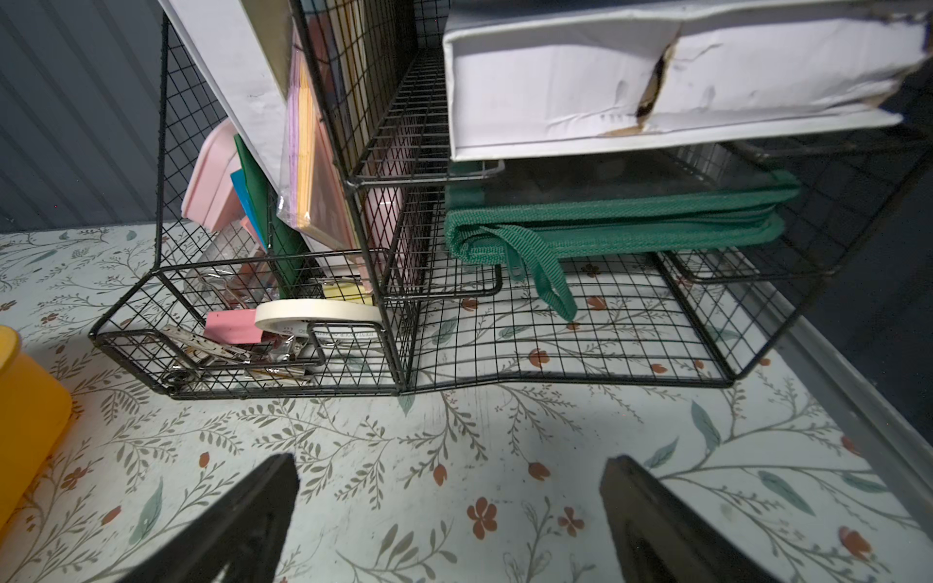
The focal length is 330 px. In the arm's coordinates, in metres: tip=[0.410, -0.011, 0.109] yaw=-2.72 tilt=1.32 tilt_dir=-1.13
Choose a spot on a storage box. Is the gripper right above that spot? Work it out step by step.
Storage box: at (594, 77)
Spot straight below the gripper: (471, 564)
Offset right in the image ≈ 0.059 m
Offset up in the image ≈ 0.103 m
Image right, in the arm's axes = (cos(yaw), sin(yaw)) = (cos(-2.72), sin(-2.72)) = (-0.912, -0.409)
Image up, in the arm's axes = (-sin(yaw), cos(yaw)) = (0.409, -0.912)
Move = offset right × image right + offset up × image up = 0.059 × (-0.912, -0.409) + 0.103 × (0.409, -0.912) = (-0.012, -0.118) m
New position = tip + move = (0.410, -0.011) + (-0.012, -0.118) = (0.398, -0.129) m
Distance to move = √((-0.012)² + (-0.118)²) = 0.119 m
Lined up (within 0.02 m)? 0.119 ≥ 0.02, so no
